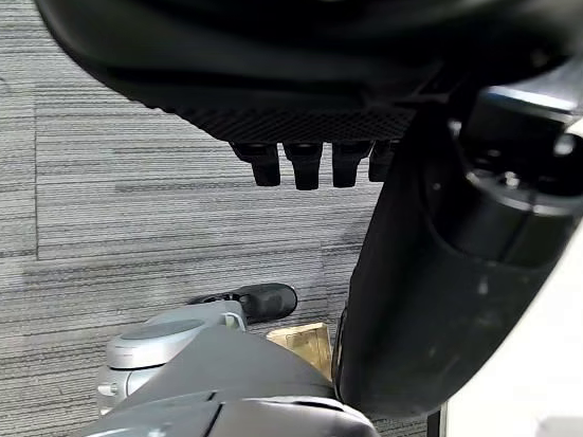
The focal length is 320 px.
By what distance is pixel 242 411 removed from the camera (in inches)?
3.82

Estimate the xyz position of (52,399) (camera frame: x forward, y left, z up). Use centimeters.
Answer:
(54.7, 38.9, -29.7)

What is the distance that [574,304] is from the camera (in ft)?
0.872

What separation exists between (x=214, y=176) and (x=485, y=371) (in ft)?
1.764

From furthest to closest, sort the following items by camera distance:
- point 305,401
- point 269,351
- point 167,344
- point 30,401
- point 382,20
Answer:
1. point 30,401
2. point 167,344
3. point 269,351
4. point 305,401
5. point 382,20

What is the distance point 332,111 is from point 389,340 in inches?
1.83

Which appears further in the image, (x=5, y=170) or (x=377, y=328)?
(x=5, y=170)

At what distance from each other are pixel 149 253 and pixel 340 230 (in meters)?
0.353

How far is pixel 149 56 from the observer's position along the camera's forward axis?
0.052m

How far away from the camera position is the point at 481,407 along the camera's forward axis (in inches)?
9.40

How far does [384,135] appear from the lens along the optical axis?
0.242 ft

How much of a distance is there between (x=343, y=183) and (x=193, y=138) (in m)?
0.551

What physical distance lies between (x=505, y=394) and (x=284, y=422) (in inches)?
10.03

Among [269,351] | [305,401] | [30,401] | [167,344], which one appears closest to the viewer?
[305,401]

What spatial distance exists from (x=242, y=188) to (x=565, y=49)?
608mm

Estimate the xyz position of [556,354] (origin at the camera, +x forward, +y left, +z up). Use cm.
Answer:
(25.5, -23.5, -12.1)

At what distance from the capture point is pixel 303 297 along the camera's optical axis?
0.602 meters

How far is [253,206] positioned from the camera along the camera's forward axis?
0.630 metres

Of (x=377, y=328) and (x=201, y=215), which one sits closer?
(x=377, y=328)

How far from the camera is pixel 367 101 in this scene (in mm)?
54

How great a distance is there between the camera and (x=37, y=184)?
60.5 cm

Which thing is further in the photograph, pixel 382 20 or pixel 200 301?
pixel 200 301

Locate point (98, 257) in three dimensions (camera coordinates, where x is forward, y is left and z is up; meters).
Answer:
(0.590, 0.329, -0.070)
